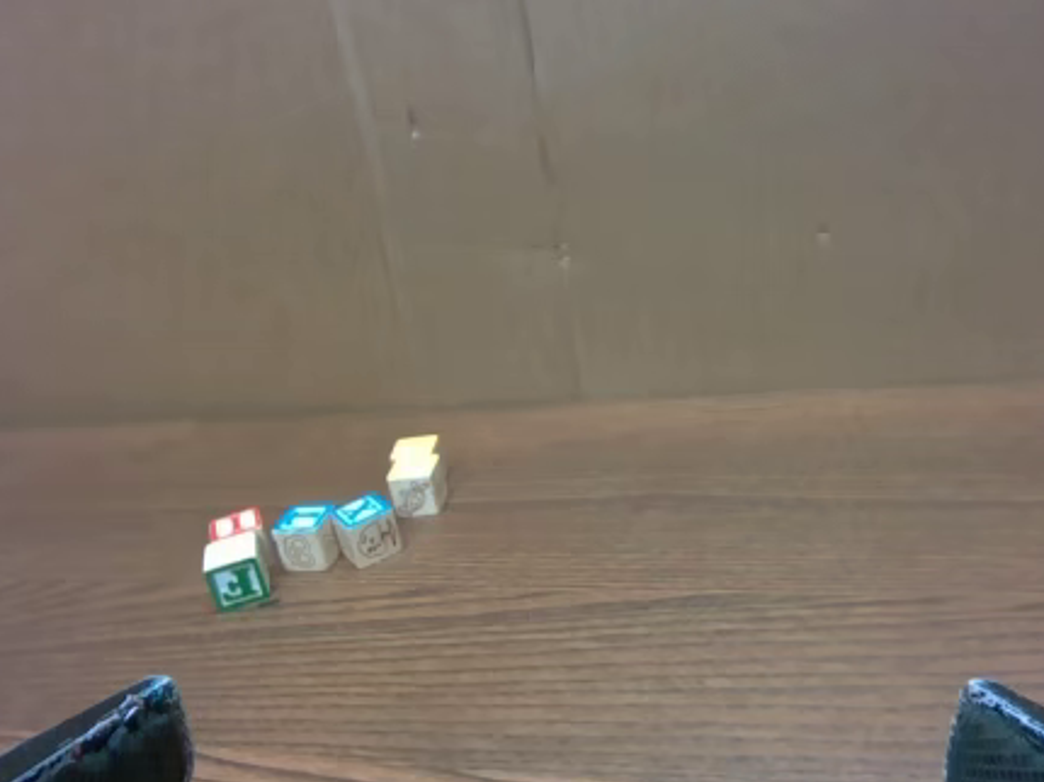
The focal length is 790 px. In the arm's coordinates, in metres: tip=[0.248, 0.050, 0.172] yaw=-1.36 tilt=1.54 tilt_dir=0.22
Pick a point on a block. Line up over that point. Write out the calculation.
Block: pixel (304, 530)
Going straight down, the gripper lands: below the picture
Error right in the picture ≈ -0.182 m
Error up in the picture ≈ 0.323 m
Picture right, in the arm's axes = (cos(yaw), sin(yaw)) = (cos(-1.36), sin(-1.36)) = (0.209, -0.978)
Picture up, in the arm's axes = (-sin(yaw), cos(yaw)) = (0.978, 0.209)
Move = error right × picture right + error up × picture up = -0.182 × (0.209, -0.978) + 0.323 × (0.978, 0.209) = (0.278, 0.246) m
Target = tip + move = (0.248, 0.050) + (0.278, 0.246) = (0.526, 0.296) m
Length of the move = √(0.278² + 0.246²) = 0.371 m
Lined up before moving (within 0.02 m)? 0.371 ≥ 0.02, so no
